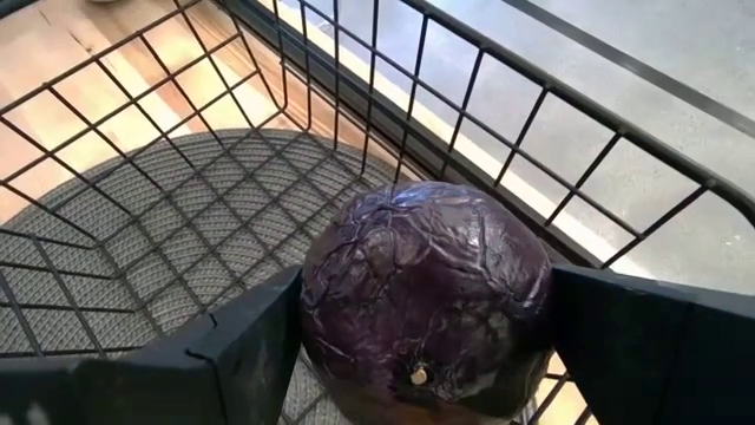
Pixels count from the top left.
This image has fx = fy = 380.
1. How far away from the fingertips is the purple round cabbage-like ball at pixel (427, 296)?
Options: 30 mm | 82 mm | 50 mm
30 mm
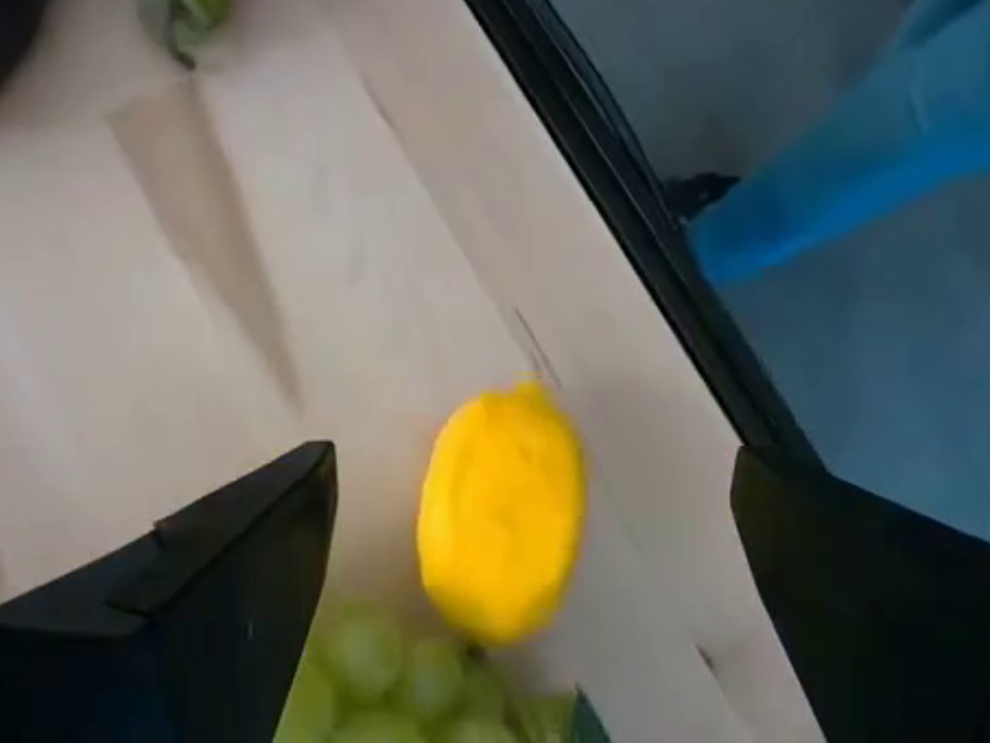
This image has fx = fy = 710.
2. How far away from the fingertips is the lemon at pixel (503, 512)?
Options: 103 mm | 72 mm
72 mm
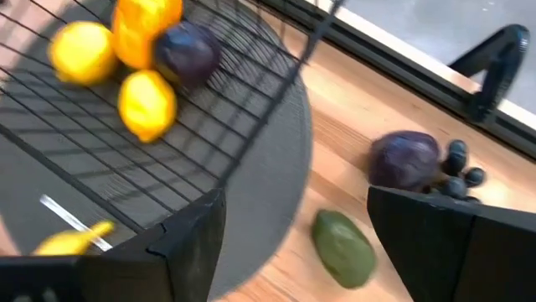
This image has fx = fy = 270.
3. How far away from the fingertips is the basket at pixel (250, 109)?
Options: 75 mm | 201 mm | 123 mm
201 mm
